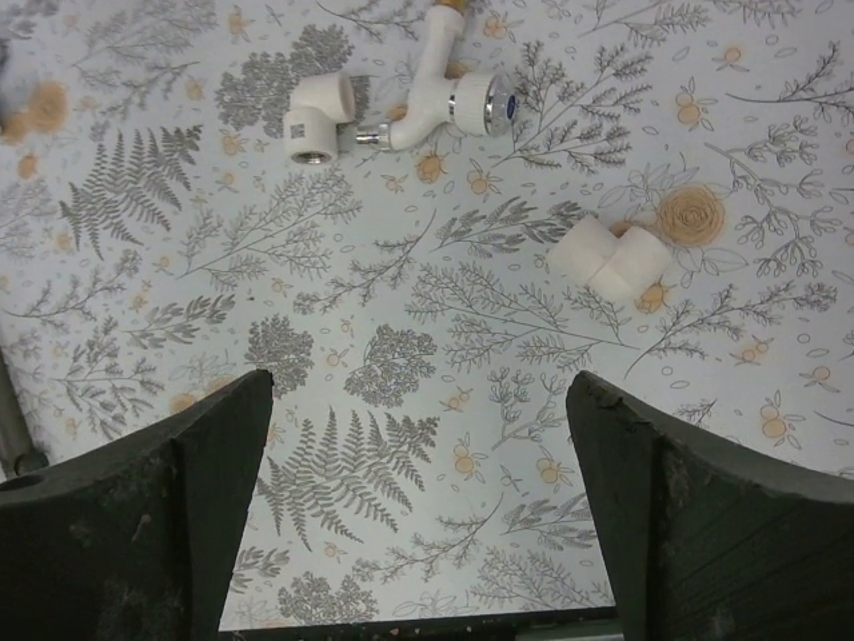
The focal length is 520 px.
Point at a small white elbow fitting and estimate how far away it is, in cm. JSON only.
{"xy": [618, 267], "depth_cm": 30.6}
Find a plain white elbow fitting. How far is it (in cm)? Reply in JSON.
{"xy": [322, 99], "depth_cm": 35.5}
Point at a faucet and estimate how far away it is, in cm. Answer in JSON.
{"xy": [478, 100], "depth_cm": 32.5}
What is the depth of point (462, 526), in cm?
36.4
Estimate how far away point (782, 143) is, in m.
0.315
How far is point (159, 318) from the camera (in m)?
0.429
